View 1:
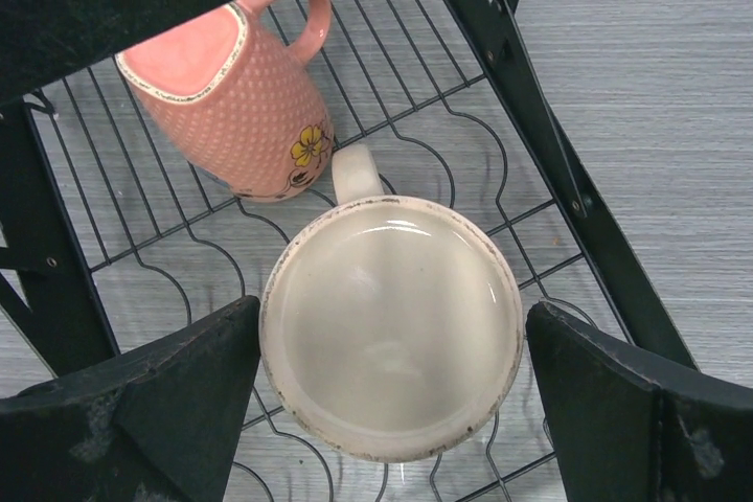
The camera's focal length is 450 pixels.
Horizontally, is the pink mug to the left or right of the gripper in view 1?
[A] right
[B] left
[B] left
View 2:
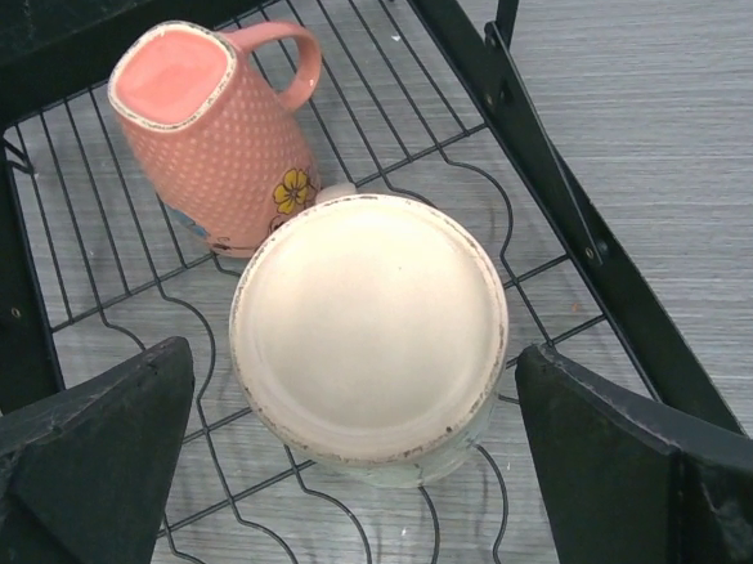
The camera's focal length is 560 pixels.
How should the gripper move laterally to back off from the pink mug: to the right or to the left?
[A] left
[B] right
[B] right
